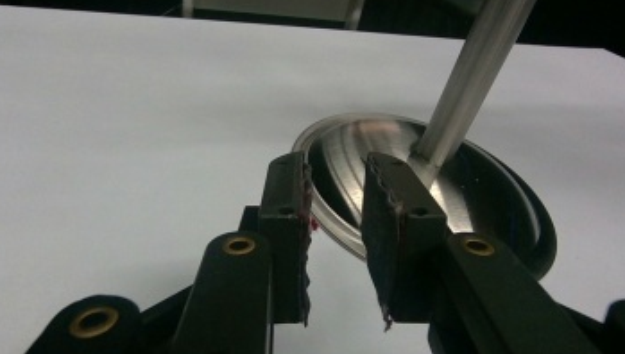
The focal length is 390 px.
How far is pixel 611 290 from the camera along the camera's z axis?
0.620ft

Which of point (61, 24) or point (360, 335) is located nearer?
point (360, 335)

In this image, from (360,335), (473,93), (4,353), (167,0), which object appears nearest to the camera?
(4,353)

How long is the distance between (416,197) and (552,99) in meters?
0.38

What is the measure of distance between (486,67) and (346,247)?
10.3 centimetres

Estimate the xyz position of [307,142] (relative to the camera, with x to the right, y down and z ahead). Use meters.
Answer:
(-0.004, -0.021, 0.231)

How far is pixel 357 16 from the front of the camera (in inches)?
67.61

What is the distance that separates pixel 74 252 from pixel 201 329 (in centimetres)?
11.8

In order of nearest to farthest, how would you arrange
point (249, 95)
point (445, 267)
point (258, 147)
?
point (445, 267)
point (258, 147)
point (249, 95)

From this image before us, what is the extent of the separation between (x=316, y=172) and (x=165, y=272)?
0.308ft

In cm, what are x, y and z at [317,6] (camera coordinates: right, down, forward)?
(2.1, -73.4, 166.1)

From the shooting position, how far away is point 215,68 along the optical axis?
29.2cm

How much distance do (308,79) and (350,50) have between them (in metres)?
0.09

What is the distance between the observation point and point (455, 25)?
188.2 centimetres

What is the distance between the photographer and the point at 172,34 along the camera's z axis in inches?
12.84

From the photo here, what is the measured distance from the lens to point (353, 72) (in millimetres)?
339

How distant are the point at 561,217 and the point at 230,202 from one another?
0.619 ft

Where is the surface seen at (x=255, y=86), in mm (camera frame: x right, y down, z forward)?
(-42, -66, 282)

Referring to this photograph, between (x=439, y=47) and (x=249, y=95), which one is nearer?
(x=249, y=95)

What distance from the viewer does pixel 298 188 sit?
8.2 centimetres

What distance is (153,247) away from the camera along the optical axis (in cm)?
15.3

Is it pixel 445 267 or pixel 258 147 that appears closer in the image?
pixel 445 267

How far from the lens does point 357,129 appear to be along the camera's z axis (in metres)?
0.25
